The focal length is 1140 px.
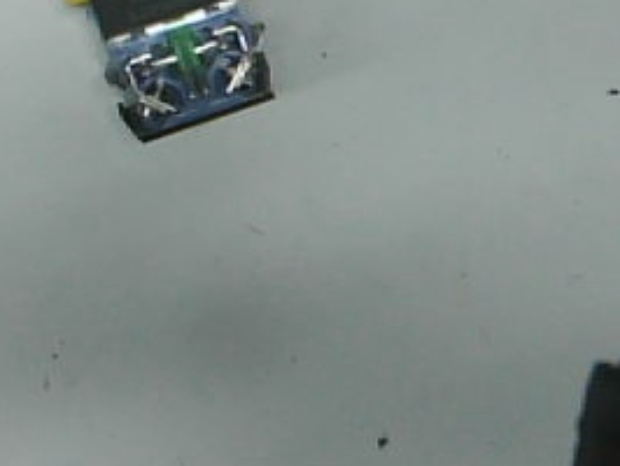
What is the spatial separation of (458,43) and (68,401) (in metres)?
0.130

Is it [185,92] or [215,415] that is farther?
[215,415]

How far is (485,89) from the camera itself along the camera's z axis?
289mm

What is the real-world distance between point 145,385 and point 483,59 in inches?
4.59

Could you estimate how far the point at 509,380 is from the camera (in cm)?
29.5

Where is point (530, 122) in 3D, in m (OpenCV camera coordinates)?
(0.055, -0.028, 0.292)

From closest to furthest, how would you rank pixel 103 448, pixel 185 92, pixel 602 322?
1. pixel 185 92
2. pixel 103 448
3. pixel 602 322

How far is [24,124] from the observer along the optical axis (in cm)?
26.9

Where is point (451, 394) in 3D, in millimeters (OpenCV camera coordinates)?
(35, 40, 293)

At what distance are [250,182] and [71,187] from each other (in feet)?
0.143

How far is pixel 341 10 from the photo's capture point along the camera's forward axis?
11.09 inches

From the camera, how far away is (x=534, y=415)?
11.71 inches

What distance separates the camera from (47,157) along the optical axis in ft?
0.888

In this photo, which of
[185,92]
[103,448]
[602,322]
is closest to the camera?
[185,92]

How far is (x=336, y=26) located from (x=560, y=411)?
113 mm

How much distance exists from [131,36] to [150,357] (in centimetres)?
8.0

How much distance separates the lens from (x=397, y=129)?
0.286 meters

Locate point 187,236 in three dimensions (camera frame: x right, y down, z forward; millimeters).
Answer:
(-30, 1, 278)

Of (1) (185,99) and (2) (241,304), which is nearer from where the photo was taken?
(1) (185,99)

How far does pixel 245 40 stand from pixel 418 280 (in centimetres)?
7.8

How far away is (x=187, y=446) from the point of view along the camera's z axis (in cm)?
28.1

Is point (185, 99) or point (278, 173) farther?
point (278, 173)

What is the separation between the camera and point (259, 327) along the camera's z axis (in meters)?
0.283
